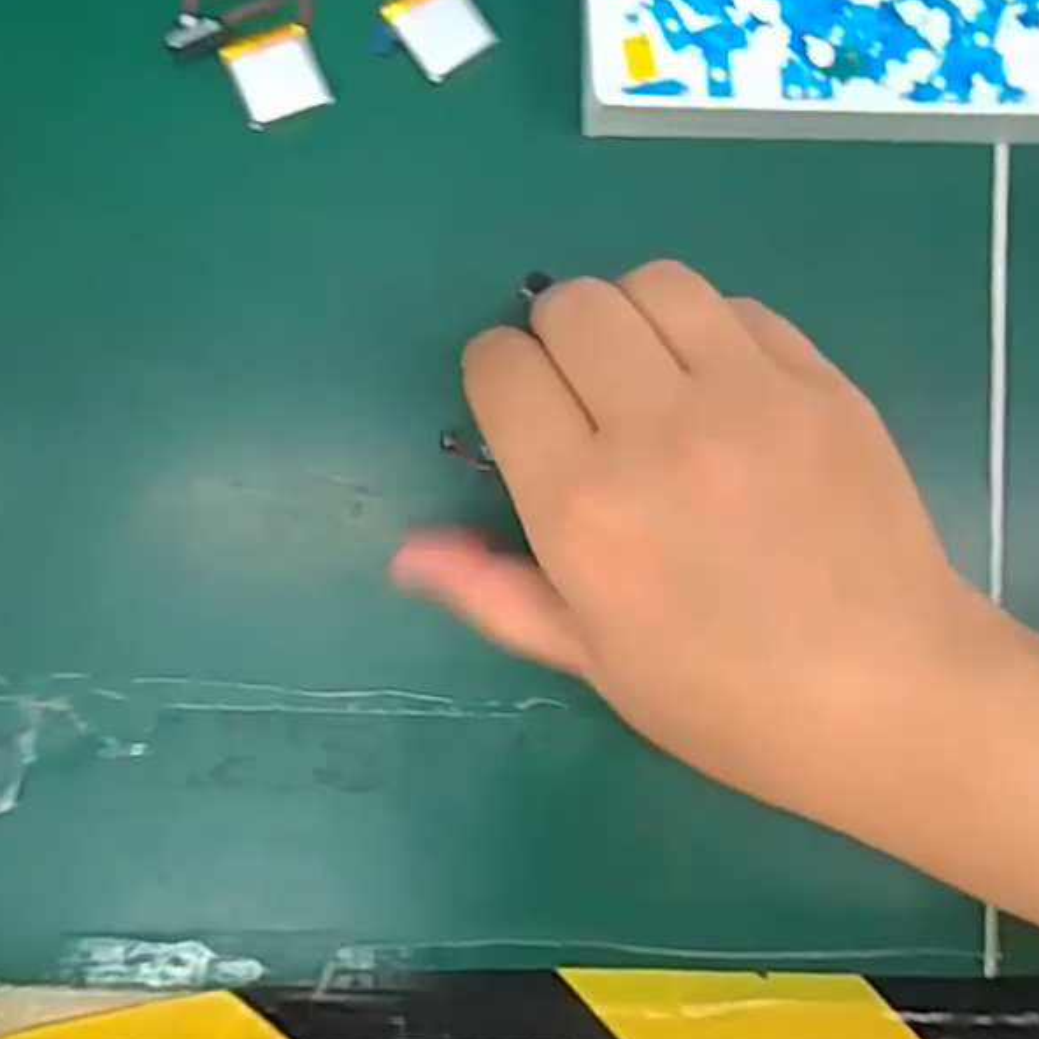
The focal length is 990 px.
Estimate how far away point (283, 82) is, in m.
0.249
